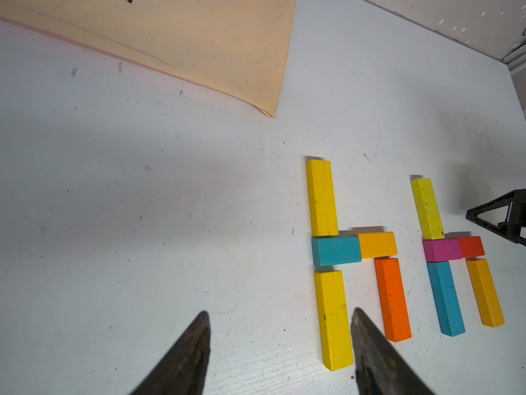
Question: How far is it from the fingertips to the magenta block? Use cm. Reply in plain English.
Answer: Straight-line range from the fingertips to the magenta block: 34cm.

